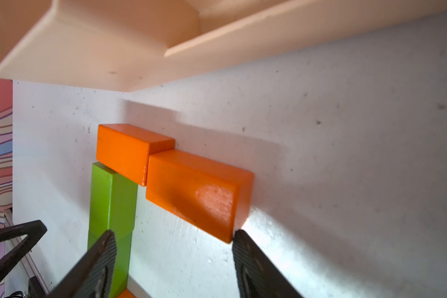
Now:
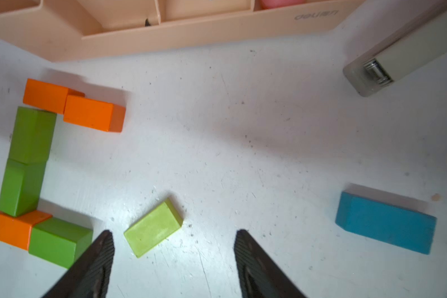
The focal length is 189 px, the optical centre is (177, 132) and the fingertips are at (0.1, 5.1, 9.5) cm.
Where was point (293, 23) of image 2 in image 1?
out of view
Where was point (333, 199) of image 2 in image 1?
out of view
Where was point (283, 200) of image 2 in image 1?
out of view
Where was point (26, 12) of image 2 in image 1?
[39, 31]
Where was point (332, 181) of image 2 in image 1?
out of view
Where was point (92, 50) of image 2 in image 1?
[183, 67]
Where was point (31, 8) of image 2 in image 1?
[42, 21]
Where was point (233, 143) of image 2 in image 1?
out of view
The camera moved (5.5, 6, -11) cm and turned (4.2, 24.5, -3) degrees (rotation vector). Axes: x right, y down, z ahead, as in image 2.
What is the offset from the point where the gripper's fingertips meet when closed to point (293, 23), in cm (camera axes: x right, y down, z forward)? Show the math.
Same point in image 1: out of view, so can't triangulate
Depth ≈ 17.3 cm
Right of the camera ≈ 10.7 cm
Down from the camera ≈ -9.4 cm
Offset = (right, down, depth) - fingertips = (10.7, -9.4, 17.3) - (0.1, 5.1, 9.5) = (10.6, -14.5, 7.8) cm
Between the fingers? no
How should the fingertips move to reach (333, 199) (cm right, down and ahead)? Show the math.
Same point in image 1: out of view, so can't triangulate
Depth ≈ 18.0 cm
Right of the camera ≈ 15.0 cm
Down from the camera ≈ 5.9 cm
Offset = (right, down, depth) - fingertips = (15.0, 5.9, 18.0) - (0.1, 5.1, 9.5) = (14.9, 0.8, 8.5) cm
Between the fingers? no
